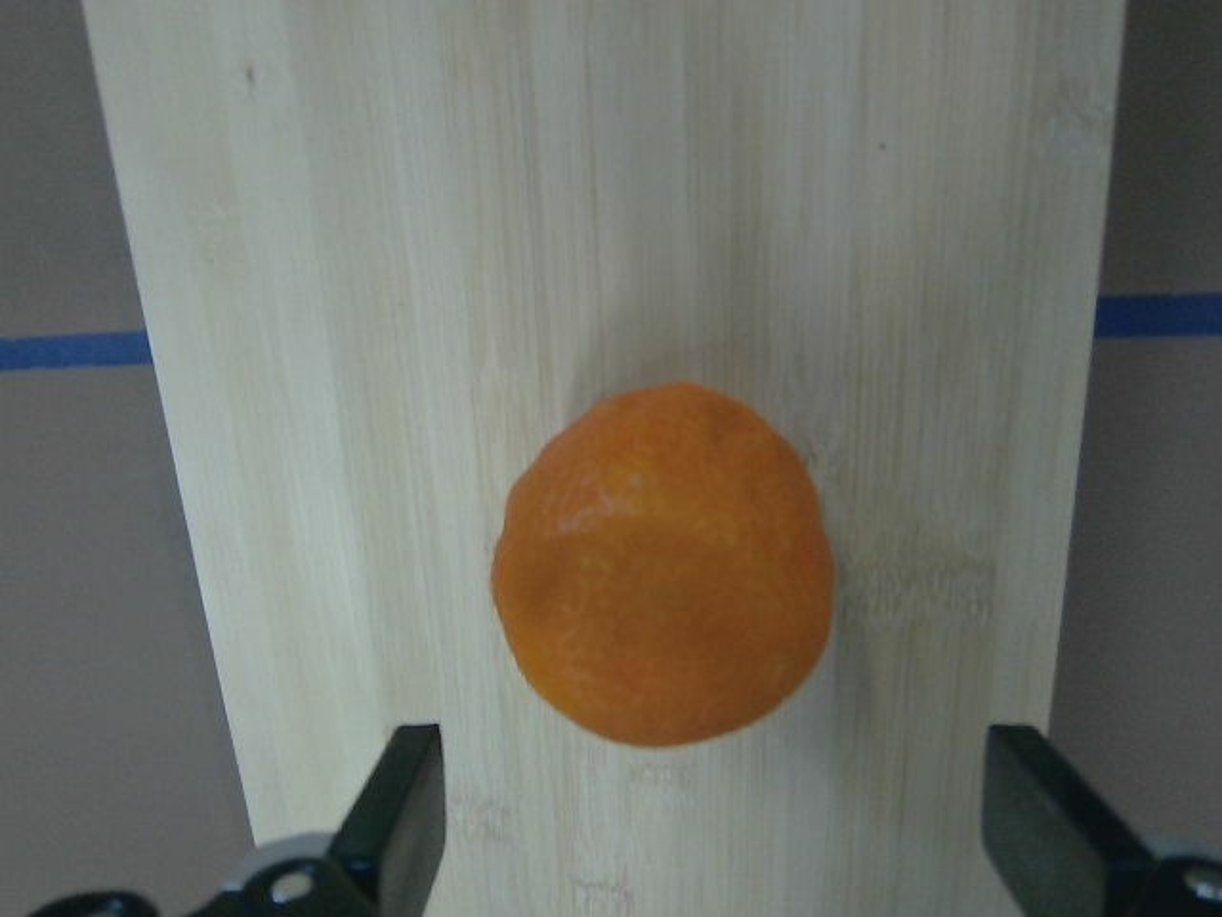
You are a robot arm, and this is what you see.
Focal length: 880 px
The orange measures 2.7 inches across.
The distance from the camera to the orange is 6.4 inches.
